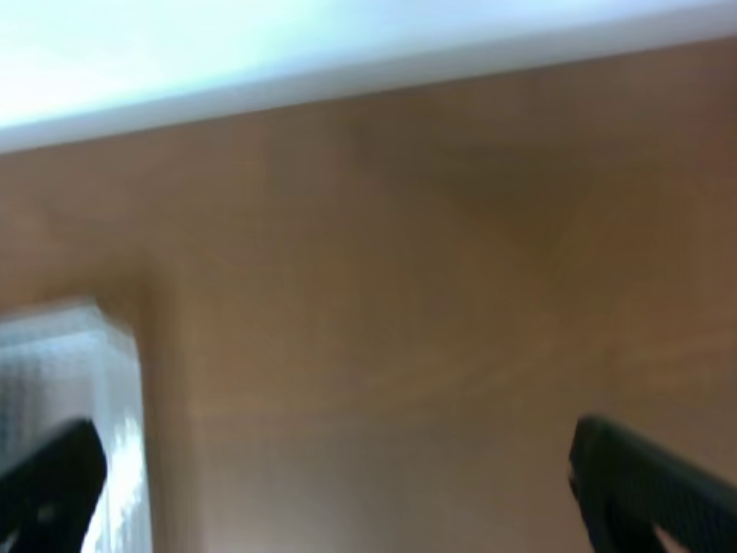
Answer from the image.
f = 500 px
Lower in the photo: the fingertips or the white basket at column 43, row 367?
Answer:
the fingertips
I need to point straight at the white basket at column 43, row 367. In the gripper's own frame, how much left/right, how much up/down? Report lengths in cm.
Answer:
25.3 cm left, then 18.6 cm down
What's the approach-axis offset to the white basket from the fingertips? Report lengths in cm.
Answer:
29.0 cm
